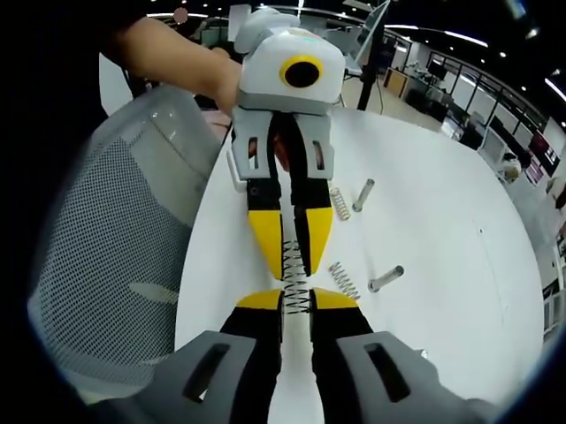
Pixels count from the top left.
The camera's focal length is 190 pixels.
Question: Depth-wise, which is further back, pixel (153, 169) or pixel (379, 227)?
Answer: pixel (379, 227)

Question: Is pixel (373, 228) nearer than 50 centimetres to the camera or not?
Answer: yes

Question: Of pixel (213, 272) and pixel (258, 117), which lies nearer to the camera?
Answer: pixel (258, 117)

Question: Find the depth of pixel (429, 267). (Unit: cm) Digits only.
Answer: 21.8

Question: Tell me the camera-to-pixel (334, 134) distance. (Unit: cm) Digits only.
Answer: 41.7

